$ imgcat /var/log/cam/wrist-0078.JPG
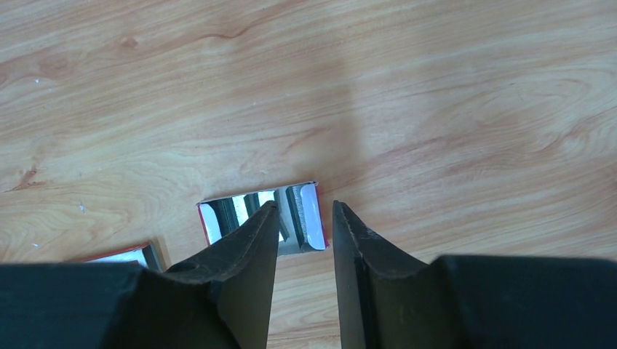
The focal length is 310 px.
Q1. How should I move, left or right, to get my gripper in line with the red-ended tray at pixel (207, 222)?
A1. From what I can see, left.

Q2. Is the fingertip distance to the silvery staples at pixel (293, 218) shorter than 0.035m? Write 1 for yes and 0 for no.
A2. 1

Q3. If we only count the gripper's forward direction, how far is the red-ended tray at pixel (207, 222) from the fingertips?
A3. Looks like 0.009m.

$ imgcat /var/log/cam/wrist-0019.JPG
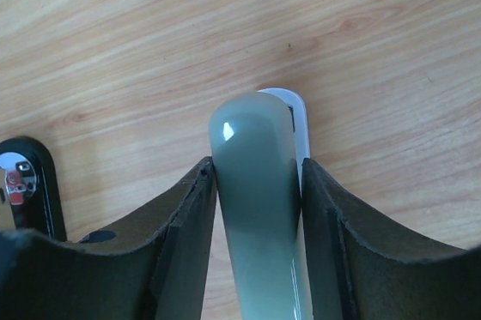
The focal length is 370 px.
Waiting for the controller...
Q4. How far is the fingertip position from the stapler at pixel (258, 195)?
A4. I'd put it at 0.023m.

